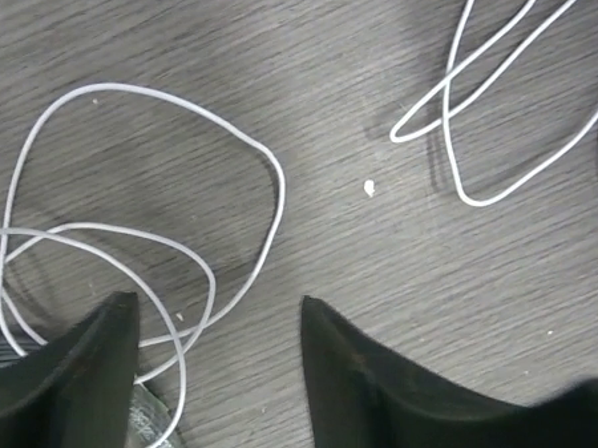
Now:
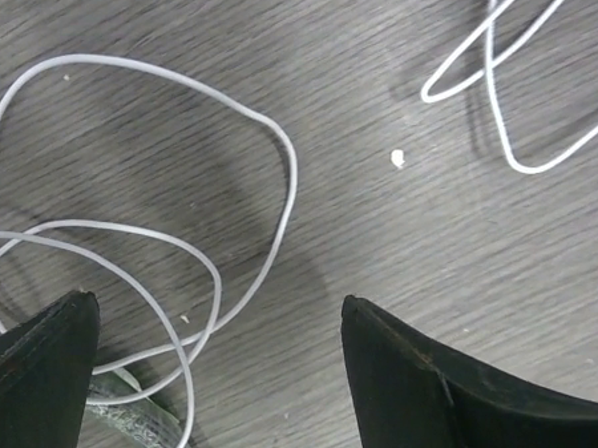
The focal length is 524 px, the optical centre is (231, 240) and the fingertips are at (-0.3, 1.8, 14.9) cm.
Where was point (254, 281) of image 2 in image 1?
[243, 286]
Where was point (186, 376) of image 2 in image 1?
[181, 367]
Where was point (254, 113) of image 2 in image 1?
[252, 141]
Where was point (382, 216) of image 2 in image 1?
[354, 235]
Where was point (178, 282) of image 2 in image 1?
[177, 283]
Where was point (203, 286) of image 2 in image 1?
[198, 288]
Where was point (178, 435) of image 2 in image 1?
[167, 421]
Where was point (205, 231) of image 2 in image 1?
[203, 240]
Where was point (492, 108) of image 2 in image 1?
[447, 151]
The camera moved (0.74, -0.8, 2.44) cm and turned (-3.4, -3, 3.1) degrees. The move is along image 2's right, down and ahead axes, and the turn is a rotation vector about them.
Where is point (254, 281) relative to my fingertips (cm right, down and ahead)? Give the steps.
Match in image 1: (243, 286)
Lens distortion: small
Corrected for the turn = (243, 286) rotated by (3.4, 3, -3.1) degrees = (272, 253)
Disparity in y = 253 - 281 = -28 px
Pixels from centre = 253 - 240 = 13 px
Depth = (focal length * move down - pixels from centre * move ahead) / disparity = (524 * (-0.8) - 13 * 2.44) / (-28) = (-419.2 - 31.72) / (-28) = -450.92 / (-28) = 16.1 cm
Right of the camera = (x - centre x) * depth / focal length = (254 - 231) * 16.1 / 524 = 0.7 cm
Down from the camera = (y - centre y) * depth / focal length = (281 - 240) * 16.1 / 524 = 1.3 cm
From the fingertips = (right, down, depth) - fingertips = (0.7, 1.3, 16.1) - (-0.3, 1.8, 14.9) = (1.0, -0.5, 1.2) cm
Between the fingers? maybe
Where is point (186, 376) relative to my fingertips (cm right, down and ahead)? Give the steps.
Match in image 1: (181, 367)
Lens distortion: small
Corrected for the turn = (181, 367) rotated by (3.4, 3, -3.1) degrees = (215, 336)
Disparity in y = 336 - 376 = -40 px
Pixels from centre = 336 - 240 = 96 px
Depth = (focal length * move down - pixels from centre * move ahead) / disparity = (524 * (-0.8) - 96 * 2.44) / (-40) = (-419.2 - 234.24) / (-40) = -653.44 / (-40) = 16.3 cm
Right of the camera = (x - centre x) * depth / focal length = (186 - 231) * 16.3 / 524 = -1.4 cm
Down from the camera = (y - centre y) * depth / focal length = (376 - 240) * 16.3 / 524 = 4.2 cm
From the fingertips = (right, down, depth) - fingertips = (-1.4, 4.2, 16.3) - (-0.3, 1.8, 14.9) = (-1.1, 2.4, 1.4) cm
Between the fingers? no
